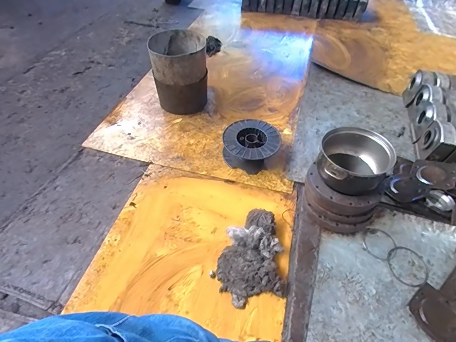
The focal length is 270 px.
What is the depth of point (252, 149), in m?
1.160
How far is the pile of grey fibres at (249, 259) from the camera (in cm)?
91.3
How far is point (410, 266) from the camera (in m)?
0.890
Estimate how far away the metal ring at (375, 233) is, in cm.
93.9
